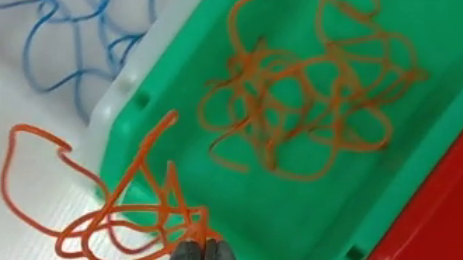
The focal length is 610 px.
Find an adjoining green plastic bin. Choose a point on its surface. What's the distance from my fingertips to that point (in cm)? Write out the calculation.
Where the fingertips would meet: pixel (202, 251), depth: about 15.0 cm
Adjoining green plastic bin: pixel (300, 229), depth: about 33.0 cm
Ahead = object depth - fingertip depth = 33.0 - 15.0 = 18.0 cm
Right of the fingertips: about 5.2 cm
Down from the fingertips: about 0.8 cm
Straight-line distance = sqrt(ahead^2 + right^2 + down^2) = sqrt(18.0^2 + 5.2^2 + 0.8^2) = 18.8 cm
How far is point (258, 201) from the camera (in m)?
0.33
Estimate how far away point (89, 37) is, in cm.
34.0
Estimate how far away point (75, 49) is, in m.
0.34
